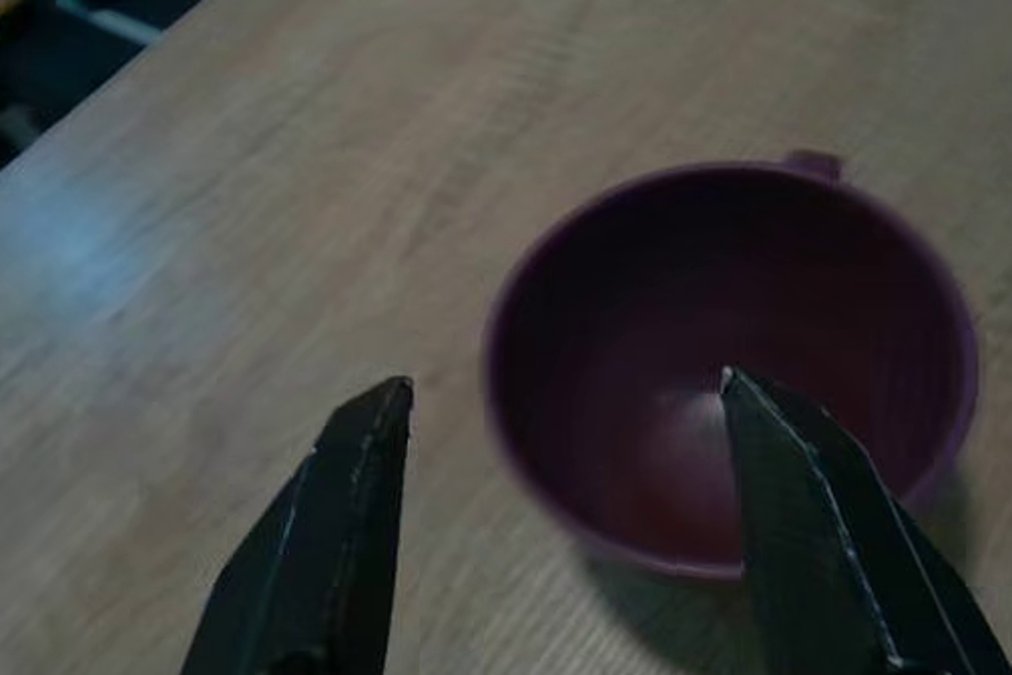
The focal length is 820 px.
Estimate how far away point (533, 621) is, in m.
0.21
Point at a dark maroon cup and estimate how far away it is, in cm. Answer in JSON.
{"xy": [625, 342], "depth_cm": 23.1}
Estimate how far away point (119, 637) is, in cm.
23.8
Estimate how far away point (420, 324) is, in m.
0.28
